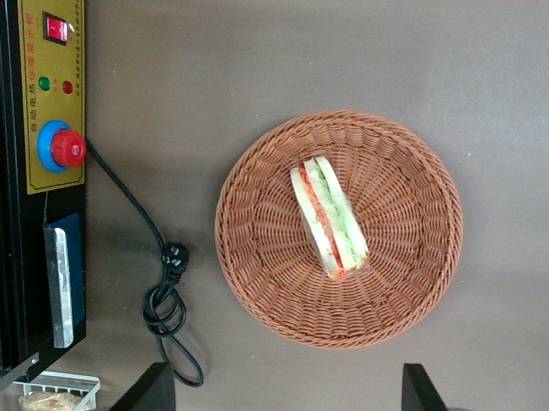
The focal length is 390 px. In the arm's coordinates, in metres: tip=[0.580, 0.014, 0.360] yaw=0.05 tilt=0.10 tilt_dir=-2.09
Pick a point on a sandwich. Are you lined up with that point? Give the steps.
Sandwich: pixel (330, 216)
Spot straight below the gripper: (320, 234)
Offset right in the image ≈ 0.010 m
Offset up in the image ≈ 0.017 m
Image right, in the arm's axes = (cos(yaw), sin(yaw)) = (cos(0.05), sin(0.05)) = (0.999, 0.050)
Image up, in the arm's axes = (-sin(yaw), cos(yaw)) = (-0.050, 0.999)
Move = offset right × image right + offset up × image up = 0.010 × (0.999, 0.050) + 0.017 × (-0.050, 0.999) = (0.009, 0.017) m
New position = tip + move = (0.580, 0.014) + (0.009, 0.017) = (0.589, 0.031) m
Distance to move = √(0.009² + 0.017²) = 0.019 m
Lined up (within 0.02 m)? 0.019 < 0.02, so yes
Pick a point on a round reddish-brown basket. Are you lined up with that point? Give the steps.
Round reddish-brown basket: pixel (248, 260)
Spot straight below the gripper: (320, 234)
Offset right in the image ≈ -0.098 m
Offset up in the image ≈ -0.054 m
Image right, in the arm's axes = (cos(yaw), sin(yaw)) = (cos(0.05), sin(0.05)) = (0.999, 0.050)
Image up, in the arm's axes = (-sin(yaw), cos(yaw)) = (-0.050, 0.999)
Move = offset right × image right + offset up × image up = -0.098 × (0.999, 0.050) + (-0.054) × (-0.050, 0.999) = (-0.095, -0.059) m
New position = tip + move = (0.580, 0.014) + (-0.095, -0.059) = (0.485, -0.045) m
Distance to move = √((-0.095)² + (-0.059)²) = 0.112 m
Lined up (within 0.02 m)? 0.112 ≥ 0.02, so no
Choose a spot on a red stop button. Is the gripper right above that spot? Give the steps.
Red stop button: pixel (66, 150)
Spot straight below the gripper: (320, 234)
Offset right in the image ≈ -0.283 m
Offset up in the image ≈ 0.087 m
Image right, in the arm's axes = (cos(yaw), sin(yaw)) = (cos(0.05), sin(0.05)) = (0.999, 0.050)
Image up, in the arm's axes = (-sin(yaw), cos(yaw)) = (-0.050, 0.999)
Move = offset right × image right + offset up × image up = -0.283 × (0.999, 0.050) + 0.087 × (-0.050, 0.999) = (-0.287, 0.073) m
New position = tip + move = (0.580, 0.014) + (-0.287, 0.073) = (0.293, 0.087) m
Distance to move = √((-0.287)² + 0.073²) = 0.296 m
Lined up (within 0.02 m)? 0.296 ≥ 0.02, so no
